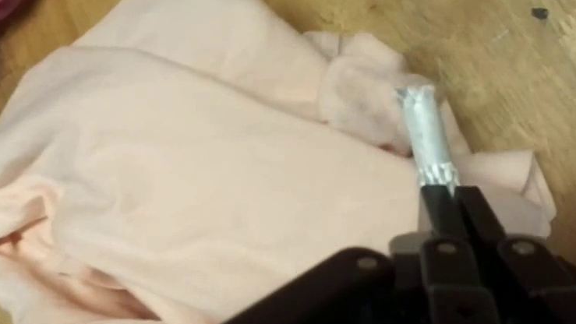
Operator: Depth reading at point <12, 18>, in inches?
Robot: ~12.8 in
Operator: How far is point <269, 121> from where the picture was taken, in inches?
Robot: ~7.8 in
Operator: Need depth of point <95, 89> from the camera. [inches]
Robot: ~9.2 in
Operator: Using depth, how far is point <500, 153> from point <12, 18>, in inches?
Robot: ~10.6 in
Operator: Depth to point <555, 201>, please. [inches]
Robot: ~8.0 in
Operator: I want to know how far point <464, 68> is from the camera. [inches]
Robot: ~8.6 in
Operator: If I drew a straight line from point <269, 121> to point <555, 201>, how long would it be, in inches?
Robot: ~4.3 in
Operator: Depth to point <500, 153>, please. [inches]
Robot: ~7.6 in
